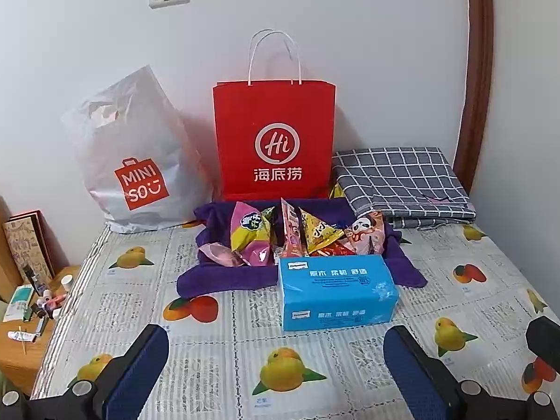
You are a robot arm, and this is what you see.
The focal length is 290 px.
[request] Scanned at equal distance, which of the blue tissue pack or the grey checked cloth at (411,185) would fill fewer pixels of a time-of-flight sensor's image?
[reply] The blue tissue pack.
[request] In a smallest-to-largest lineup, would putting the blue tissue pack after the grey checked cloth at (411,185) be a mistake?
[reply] Yes.
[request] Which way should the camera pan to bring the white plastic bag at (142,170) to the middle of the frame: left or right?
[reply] Left.
